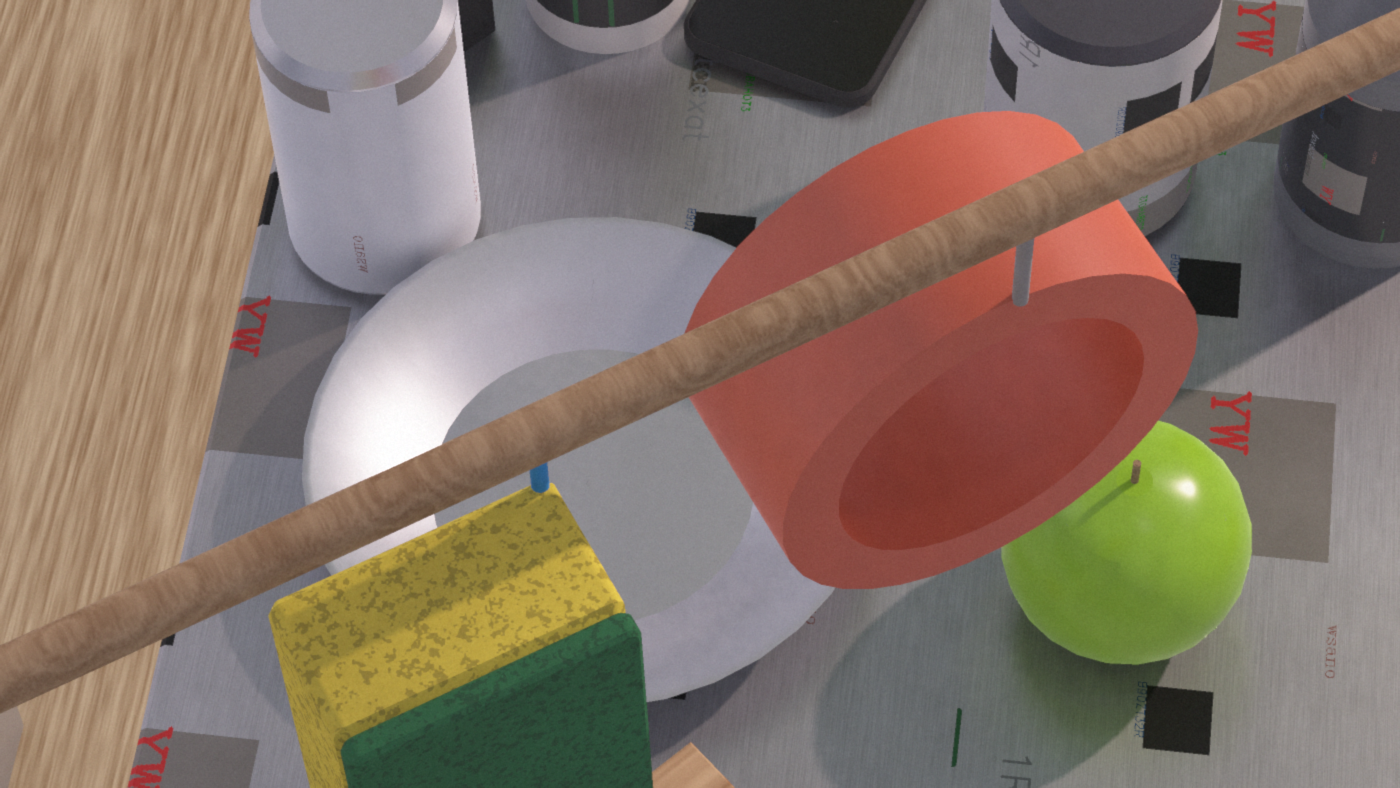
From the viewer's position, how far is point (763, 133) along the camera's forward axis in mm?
1346

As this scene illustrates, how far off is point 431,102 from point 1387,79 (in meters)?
0.303

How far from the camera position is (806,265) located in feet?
2.666

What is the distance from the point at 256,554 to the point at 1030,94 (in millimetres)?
578

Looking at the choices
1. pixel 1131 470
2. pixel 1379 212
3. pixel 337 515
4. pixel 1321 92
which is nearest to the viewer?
pixel 337 515

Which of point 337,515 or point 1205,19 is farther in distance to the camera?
point 1205,19

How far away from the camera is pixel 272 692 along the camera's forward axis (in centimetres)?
123.1

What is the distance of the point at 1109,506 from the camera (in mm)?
1180

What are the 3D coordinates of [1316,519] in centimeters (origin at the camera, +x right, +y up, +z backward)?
(20.0, -4.1, -125.8)

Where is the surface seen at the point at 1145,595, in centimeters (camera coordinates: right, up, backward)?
(13.5, -6.1, -117.8)

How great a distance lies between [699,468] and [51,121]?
4.236 feet

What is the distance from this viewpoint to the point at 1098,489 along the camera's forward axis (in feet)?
3.882

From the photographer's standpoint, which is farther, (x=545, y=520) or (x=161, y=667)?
(x=161, y=667)

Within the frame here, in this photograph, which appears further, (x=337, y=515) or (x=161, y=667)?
(x=161, y=667)

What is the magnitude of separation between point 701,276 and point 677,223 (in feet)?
0.131

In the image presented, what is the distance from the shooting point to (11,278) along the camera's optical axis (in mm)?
2410

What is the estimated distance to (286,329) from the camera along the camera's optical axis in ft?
4.283

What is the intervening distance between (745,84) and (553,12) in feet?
0.235

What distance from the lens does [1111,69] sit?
4.030ft

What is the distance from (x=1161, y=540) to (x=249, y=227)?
4.358 feet

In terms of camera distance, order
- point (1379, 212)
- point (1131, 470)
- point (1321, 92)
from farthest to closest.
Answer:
point (1379, 212) > point (1131, 470) > point (1321, 92)

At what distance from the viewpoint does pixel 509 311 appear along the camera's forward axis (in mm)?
1294

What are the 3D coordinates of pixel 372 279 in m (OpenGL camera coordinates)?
(-0.110, 0.038, -1.300)
